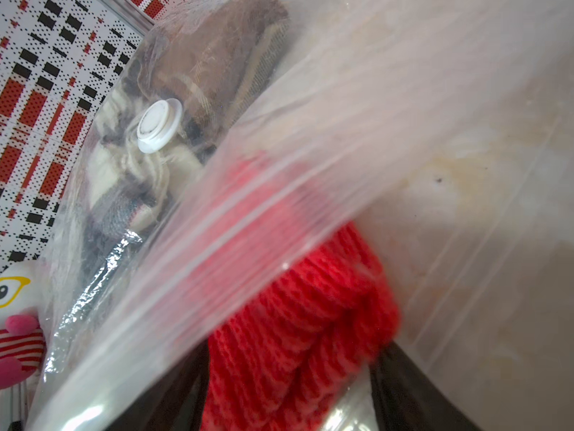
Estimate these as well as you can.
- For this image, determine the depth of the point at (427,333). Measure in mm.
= 105
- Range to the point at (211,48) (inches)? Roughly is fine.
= 8
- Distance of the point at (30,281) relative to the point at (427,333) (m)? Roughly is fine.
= 0.57
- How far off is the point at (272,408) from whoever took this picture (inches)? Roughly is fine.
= 4
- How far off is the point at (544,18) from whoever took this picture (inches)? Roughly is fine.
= 4
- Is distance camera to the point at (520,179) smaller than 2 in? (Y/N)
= N.
